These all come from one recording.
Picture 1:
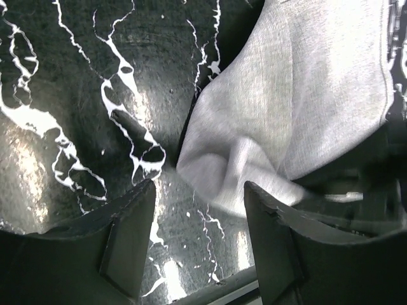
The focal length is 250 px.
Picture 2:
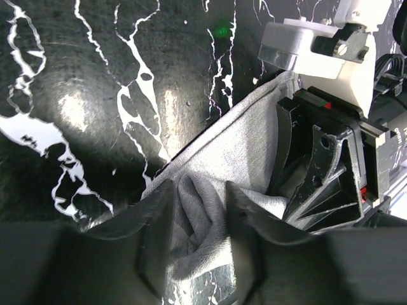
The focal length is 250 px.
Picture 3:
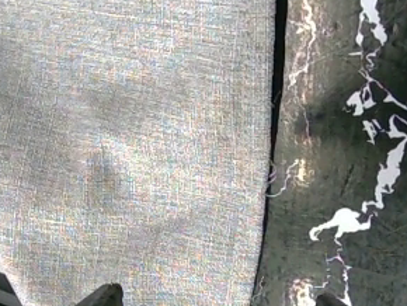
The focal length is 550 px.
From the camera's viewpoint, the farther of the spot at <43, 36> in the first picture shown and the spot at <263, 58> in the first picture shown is the spot at <263, 58> in the first picture shown.
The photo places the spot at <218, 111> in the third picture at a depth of 18.5 cm.
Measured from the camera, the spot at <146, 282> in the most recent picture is 21.7 cm away.
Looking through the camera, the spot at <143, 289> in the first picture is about 20.5 cm away.
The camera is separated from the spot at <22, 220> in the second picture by 11.6 cm.
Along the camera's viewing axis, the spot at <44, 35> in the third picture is 21.2 cm out.
